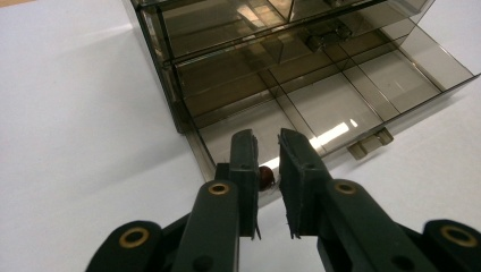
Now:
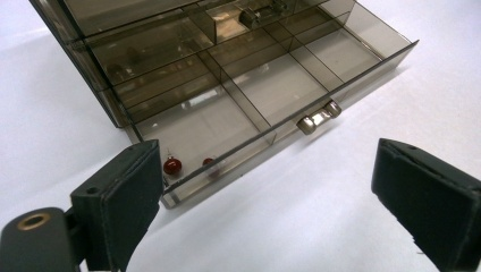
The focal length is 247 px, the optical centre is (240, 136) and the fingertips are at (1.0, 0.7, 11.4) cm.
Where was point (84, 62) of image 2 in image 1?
[167, 78]
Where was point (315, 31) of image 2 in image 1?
[370, 51]
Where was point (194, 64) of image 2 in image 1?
[254, 79]
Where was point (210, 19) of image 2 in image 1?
[279, 43]
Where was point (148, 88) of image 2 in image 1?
[212, 100]
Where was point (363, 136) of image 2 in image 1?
[410, 165]
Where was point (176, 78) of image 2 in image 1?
[238, 92]
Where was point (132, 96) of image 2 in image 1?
[197, 106]
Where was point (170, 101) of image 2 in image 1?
[227, 111]
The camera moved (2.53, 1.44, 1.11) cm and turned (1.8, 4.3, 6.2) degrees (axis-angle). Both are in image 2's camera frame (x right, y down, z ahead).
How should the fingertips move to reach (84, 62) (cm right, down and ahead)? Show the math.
In image 1: (167, 78)
Lens distortion: small
Corrected for the turn = (167, 78) rotated by (-1.8, -4.3, -6.2) degrees = (141, 94)
Shift in x = 141 - 84 = 57 px
Pixels from centre = 141 - 240 = -99 px
Depth = (focal length * move right - pixels from centre * move ahead) / shift = (247 * 2.53 - (-99) * 1.11) / 57 = (624.91 - (-109.89)) / 57 = 734.8 / 57 = 12.9 cm
Right of the camera = (x - centre x) * depth / focal length = (84 - 240) * 12.9 / 247 = -8.1 cm
Down from the camera = (y - centre y) * depth / focal length = (62 - 136) * 12.9 / 247 = -3.9 cm
From the fingertips = (right, down, depth) - fingertips = (-8.1, -3.9, 12.9) - (1.0, 0.7, 11.4) = (-9.1, -4.6, 1.5) cm
Would the fingertips close on that exact spot? no
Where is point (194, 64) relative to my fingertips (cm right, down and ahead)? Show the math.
In image 1: (254, 79)
Lens distortion: small
Corrected for the turn = (254, 79) rotated by (-1.8, -4.3, -6.2) degrees = (230, 87)
Shift in x = 230 - 194 = 36 px
Pixels from centre = 230 - 240 = -10 px
Depth = (focal length * move right - pixels from centre * move ahead) / shift = (247 * 2.53 - (-10) * 1.11) / 36 = (624.91 - (-11.1)) / 36 = 636.01 / 36 = 17.7 cm
Right of the camera = (x - centre x) * depth / focal length = (194 - 240) * 17.7 / 247 = -3.3 cm
Down from the camera = (y - centre y) * depth / focal length = (64 - 136) * 17.7 / 247 = -5.2 cm
From the fingertips = (right, down, depth) - fingertips = (-3.3, -5.2, 17.7) - (1.0, 0.7, 11.4) = (-4.3, -5.9, 6.3) cm
Would the fingertips close on that exact spot? no
